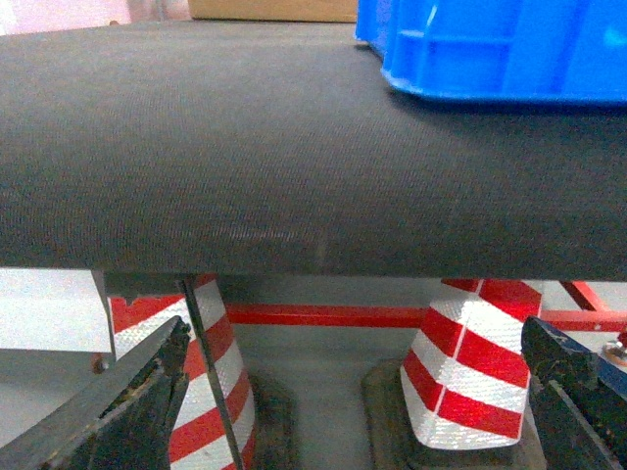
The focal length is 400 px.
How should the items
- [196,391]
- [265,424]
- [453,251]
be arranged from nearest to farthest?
1. [453,251]
2. [196,391]
3. [265,424]

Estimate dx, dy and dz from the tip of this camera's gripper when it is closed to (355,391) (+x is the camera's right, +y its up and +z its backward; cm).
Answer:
(7.7, -36.9, -95.6)

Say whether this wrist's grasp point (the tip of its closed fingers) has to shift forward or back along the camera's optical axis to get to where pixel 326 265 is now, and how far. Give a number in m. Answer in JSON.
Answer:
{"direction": "forward", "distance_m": 0.074}

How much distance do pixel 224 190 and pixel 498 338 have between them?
612 millimetres

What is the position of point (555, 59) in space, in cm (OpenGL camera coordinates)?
(9.9, 8.0, -16.8)

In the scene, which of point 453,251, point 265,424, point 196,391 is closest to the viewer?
point 453,251

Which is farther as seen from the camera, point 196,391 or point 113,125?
point 196,391

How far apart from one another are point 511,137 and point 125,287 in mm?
483

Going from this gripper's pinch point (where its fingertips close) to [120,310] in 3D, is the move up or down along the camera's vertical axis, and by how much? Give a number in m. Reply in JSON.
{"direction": "down", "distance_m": 0.065}

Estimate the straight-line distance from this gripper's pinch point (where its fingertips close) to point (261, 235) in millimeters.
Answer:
81

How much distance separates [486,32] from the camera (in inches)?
6.38

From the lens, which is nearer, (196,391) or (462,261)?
(462,261)

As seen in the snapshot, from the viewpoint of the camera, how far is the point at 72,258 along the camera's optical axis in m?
0.17

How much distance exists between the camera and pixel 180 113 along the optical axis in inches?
7.90

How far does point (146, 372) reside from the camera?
83 millimetres

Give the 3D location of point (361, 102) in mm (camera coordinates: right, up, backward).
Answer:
(21, 76, -210)

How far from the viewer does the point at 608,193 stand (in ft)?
0.55

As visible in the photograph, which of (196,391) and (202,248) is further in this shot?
(196,391)

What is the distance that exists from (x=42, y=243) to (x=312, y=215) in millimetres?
115

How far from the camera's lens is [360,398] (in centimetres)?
103.5

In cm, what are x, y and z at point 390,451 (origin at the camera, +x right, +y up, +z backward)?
(14.5, -44.9, -85.2)

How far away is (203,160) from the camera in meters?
0.17

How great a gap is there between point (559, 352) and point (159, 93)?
230mm

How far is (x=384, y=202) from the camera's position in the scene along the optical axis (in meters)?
0.17

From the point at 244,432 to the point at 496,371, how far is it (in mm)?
456

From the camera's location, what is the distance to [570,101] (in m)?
0.18

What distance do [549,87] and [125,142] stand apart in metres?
0.19
